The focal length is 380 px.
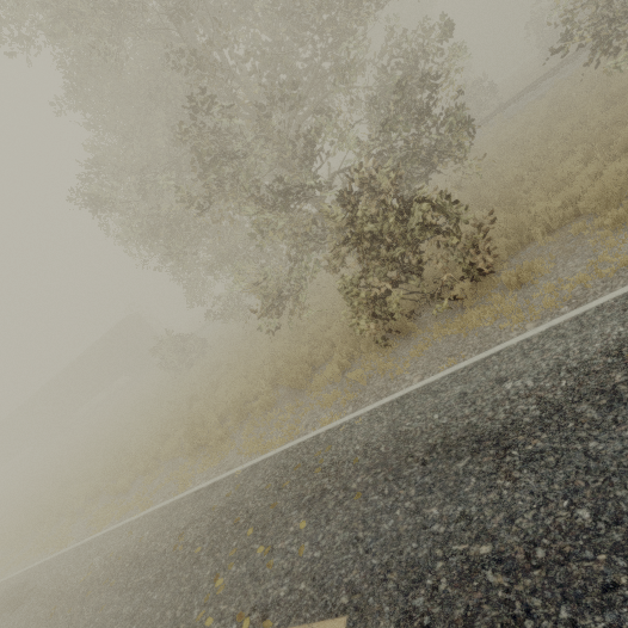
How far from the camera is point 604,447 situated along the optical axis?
3.49m

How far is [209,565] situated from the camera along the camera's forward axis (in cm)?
583

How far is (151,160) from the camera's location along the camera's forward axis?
1434cm

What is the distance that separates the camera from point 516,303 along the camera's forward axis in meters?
6.92

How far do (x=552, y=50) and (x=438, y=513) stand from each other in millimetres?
13550

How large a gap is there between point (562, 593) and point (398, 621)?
4.73 feet

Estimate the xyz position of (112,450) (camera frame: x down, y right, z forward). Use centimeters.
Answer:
(672, -979, 1829)

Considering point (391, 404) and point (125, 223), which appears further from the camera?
point (125, 223)

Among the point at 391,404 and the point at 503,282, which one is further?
the point at 503,282

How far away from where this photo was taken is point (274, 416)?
9.69m

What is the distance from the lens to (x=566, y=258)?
7.11 meters

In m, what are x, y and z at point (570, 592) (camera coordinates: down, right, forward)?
(2.11, 1.93, 2.72)

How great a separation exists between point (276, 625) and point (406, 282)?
7.06 metres

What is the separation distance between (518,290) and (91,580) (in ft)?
35.6

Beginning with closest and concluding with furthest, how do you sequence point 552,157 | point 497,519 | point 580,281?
point 497,519, point 580,281, point 552,157

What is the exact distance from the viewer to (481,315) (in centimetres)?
730

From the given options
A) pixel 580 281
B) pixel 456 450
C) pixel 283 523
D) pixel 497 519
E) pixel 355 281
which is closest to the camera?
pixel 497 519

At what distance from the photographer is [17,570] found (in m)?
13.0

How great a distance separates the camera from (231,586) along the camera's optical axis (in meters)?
5.10

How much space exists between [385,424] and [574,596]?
3.49 metres

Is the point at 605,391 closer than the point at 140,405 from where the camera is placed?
Yes
